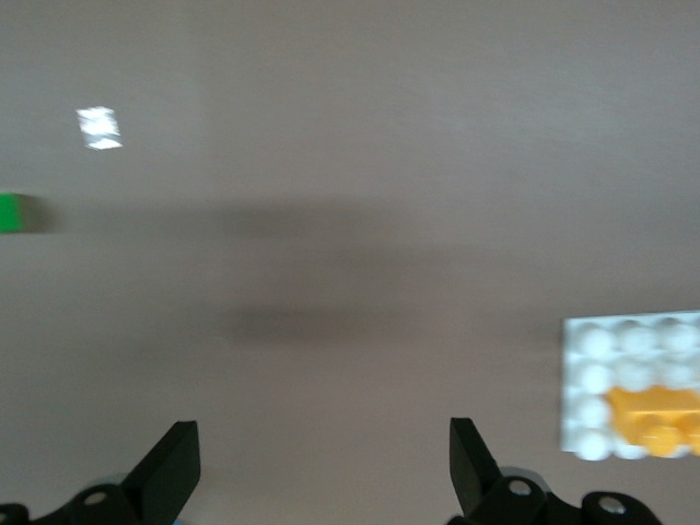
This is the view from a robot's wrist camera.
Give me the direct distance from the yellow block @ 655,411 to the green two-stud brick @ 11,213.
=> 0.557 metres.
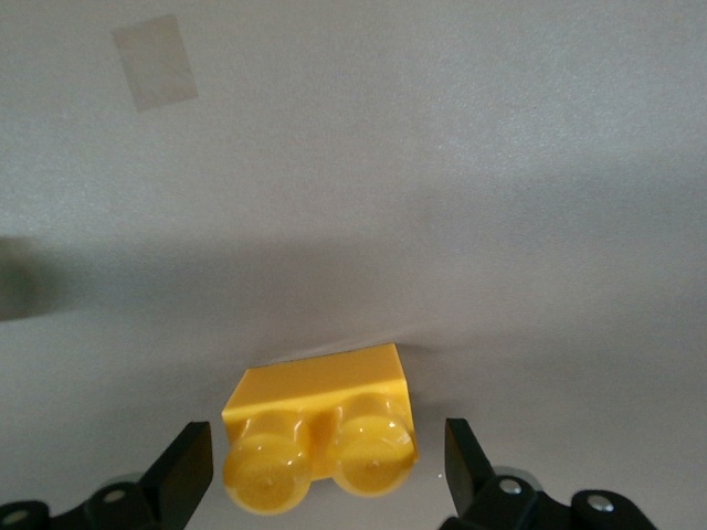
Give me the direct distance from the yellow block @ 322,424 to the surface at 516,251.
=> 0.100 metres.
